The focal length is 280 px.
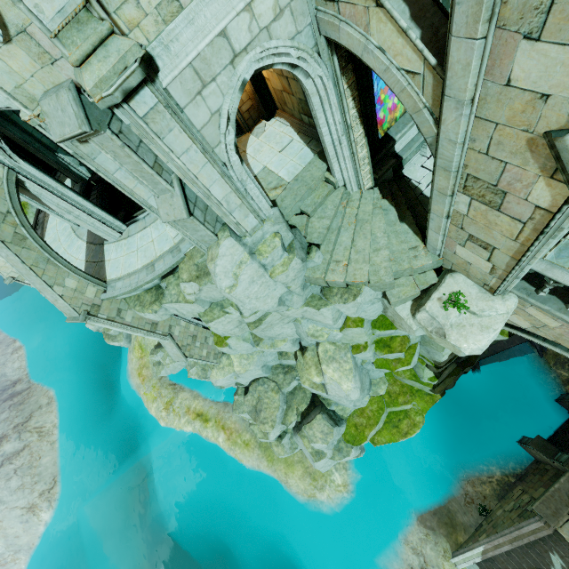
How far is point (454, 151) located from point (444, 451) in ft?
64.8

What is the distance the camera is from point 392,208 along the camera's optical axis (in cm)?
1028

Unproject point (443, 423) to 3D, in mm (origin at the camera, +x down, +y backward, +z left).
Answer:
(9300, -19016, -10607)

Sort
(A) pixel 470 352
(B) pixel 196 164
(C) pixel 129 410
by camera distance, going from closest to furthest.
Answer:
(B) pixel 196 164, (A) pixel 470 352, (C) pixel 129 410

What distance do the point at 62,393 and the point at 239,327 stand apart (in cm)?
3265

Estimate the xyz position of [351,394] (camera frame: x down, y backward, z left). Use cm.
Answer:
(548, -1419, -335)

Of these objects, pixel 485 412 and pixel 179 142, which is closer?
pixel 179 142

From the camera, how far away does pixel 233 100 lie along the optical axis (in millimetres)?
5891

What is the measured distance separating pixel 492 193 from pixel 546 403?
18718 mm

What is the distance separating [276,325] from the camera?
13.4m

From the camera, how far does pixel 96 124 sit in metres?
5.03

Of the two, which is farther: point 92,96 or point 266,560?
point 266,560

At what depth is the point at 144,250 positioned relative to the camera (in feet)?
41.1

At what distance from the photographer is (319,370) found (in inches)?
611

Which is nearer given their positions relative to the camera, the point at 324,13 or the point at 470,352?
the point at 324,13

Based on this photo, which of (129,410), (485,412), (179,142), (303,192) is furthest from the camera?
(129,410)

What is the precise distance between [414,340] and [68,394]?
38.1 m

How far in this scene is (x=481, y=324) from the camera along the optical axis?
8570 mm

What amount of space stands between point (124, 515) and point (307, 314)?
32032 millimetres

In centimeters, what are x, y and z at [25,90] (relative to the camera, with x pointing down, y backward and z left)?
(-334, -489, 446)

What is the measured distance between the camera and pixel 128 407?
30.4 meters

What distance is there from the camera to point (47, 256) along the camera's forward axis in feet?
34.7

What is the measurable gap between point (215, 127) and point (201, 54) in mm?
1223
